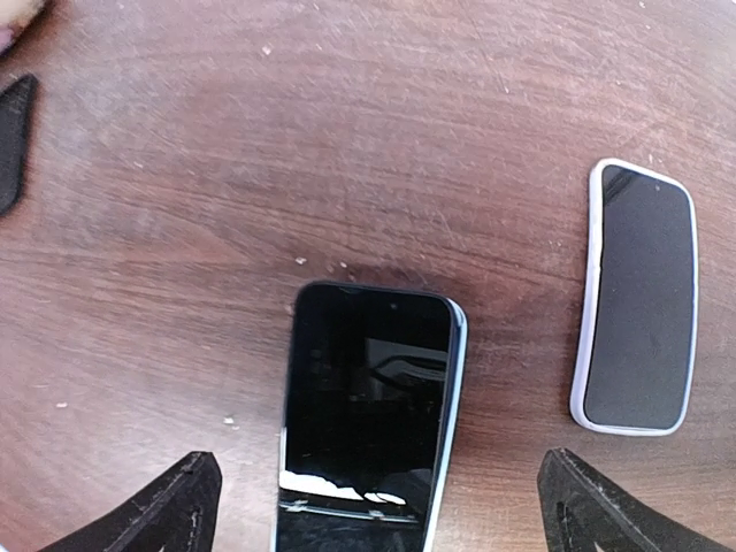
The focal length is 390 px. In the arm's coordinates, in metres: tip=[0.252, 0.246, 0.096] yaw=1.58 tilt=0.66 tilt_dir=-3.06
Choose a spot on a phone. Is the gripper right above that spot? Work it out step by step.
Phone: at (376, 357)
Going straight down, the gripper lands at: (387, 437)
Gap right in the picture ≈ -0.004 m
Gap up in the picture ≈ 0.036 m
Picture right, in the arm's axes = (cos(yaw), sin(yaw)) = (cos(1.58), sin(1.58)) = (-0.009, 1.000)
Picture up, in the arm's axes = (-sin(yaw), cos(yaw)) = (-1.000, -0.009)
Move = gap right × picture right + gap up × picture up = -0.004 × (-0.009, 1.000) + 0.036 × (-1.000, -0.009) = (-0.036, -0.004) m
Target = tip + move = (0.252, 0.246) + (-0.036, -0.004) = (0.216, 0.242) m
Distance to move = √((-0.036)² + (-0.004)²) = 0.036 m
Lined up (within 0.02 m)? 0.036 ≥ 0.02, so no
